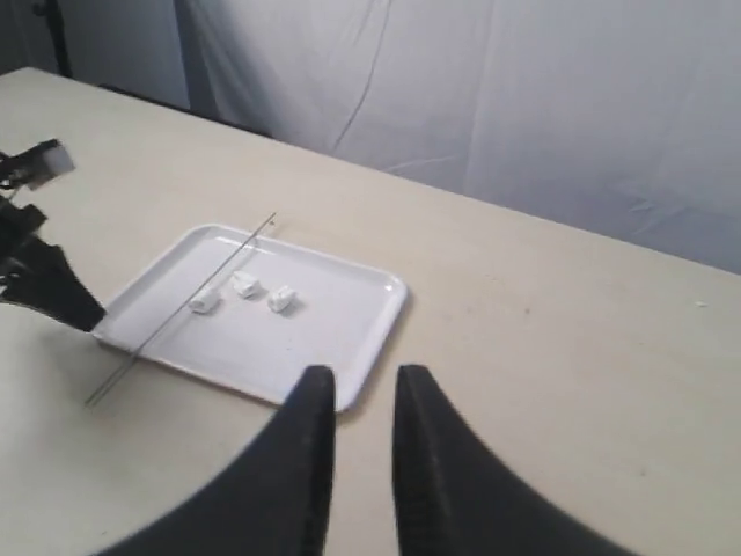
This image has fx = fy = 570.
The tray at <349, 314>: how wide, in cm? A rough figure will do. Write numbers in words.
twenty-six centimetres
